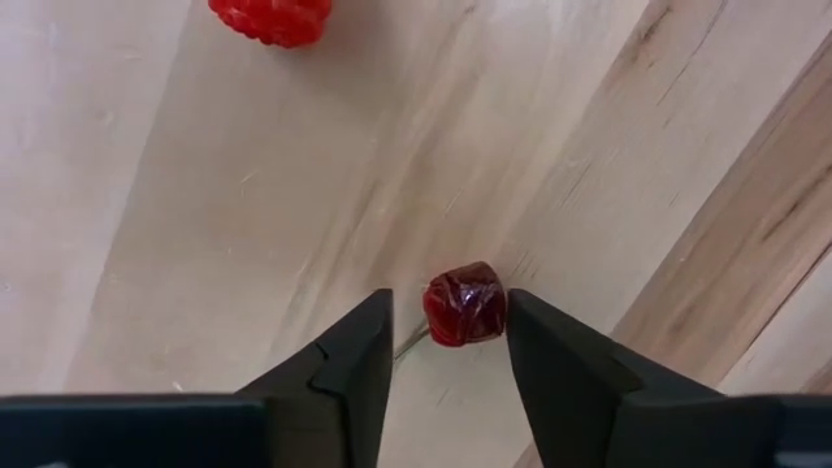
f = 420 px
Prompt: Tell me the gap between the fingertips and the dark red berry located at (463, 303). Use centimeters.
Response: Roughly 0.6 cm

